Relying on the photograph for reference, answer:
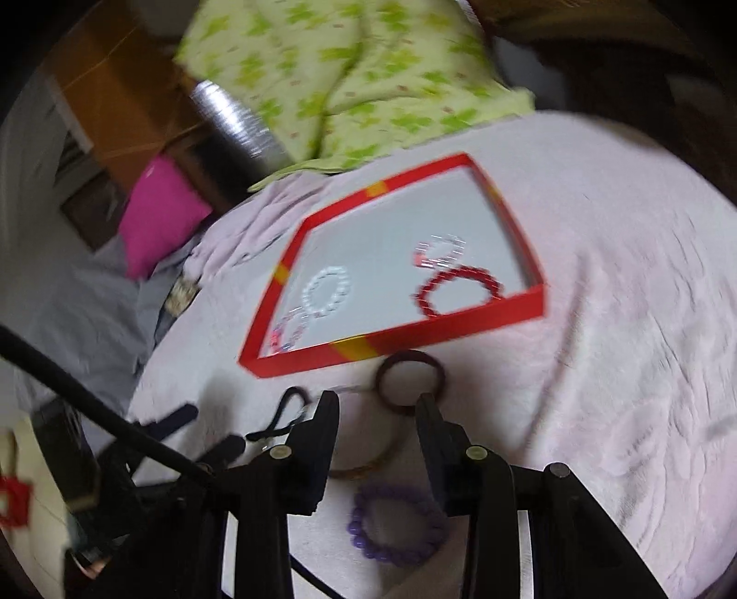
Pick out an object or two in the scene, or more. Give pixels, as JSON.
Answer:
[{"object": "thin metal bangle", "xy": [363, 471]}, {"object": "purple bracelet", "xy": [395, 525]}, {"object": "maroon hair tie", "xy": [409, 355]}]

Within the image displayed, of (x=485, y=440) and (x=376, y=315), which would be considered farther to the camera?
(x=376, y=315)

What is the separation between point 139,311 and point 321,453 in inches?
34.28

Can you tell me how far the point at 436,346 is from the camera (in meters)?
0.192

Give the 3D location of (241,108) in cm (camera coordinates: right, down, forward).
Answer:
(-48.7, -79.4, 72.9)

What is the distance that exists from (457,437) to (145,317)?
86.7 cm

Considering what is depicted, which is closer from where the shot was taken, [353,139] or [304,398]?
[304,398]

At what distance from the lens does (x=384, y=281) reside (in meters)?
0.259

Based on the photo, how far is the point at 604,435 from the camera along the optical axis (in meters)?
0.104

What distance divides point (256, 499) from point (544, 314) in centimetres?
18.5

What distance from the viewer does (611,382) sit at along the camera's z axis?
0.385 ft

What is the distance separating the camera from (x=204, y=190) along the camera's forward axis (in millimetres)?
794

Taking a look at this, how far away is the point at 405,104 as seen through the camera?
58.0 centimetres

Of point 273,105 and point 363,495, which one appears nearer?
point 363,495

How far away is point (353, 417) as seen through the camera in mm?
191

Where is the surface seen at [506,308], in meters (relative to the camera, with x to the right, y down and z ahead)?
(0.083, -0.010, 0.162)

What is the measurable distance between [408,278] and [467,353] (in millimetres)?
94

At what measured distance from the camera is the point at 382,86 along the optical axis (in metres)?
0.569
